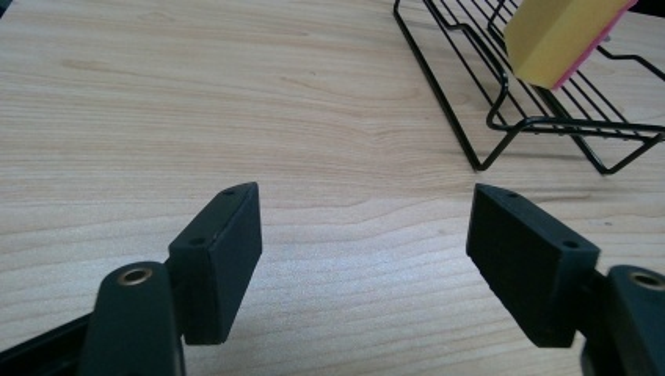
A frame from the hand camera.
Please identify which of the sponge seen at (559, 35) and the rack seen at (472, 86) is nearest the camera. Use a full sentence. Comparing the sponge seen at (559, 35) and the rack seen at (472, 86), the smaller distance from the camera belongs to the sponge.
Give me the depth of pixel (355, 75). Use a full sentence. The distance from the camera to pixel (355, 75) is 237 mm.
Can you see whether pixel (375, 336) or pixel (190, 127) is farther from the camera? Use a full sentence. Measured from the camera, the farther of pixel (375, 336) and pixel (190, 127) is pixel (190, 127).
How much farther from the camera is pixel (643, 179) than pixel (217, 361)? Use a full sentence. Compared with pixel (217, 361), pixel (643, 179) is farther from the lens by 129 mm.
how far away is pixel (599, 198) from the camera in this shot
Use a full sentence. In camera coordinates, pixel (599, 198) has a depth of 219 mm.
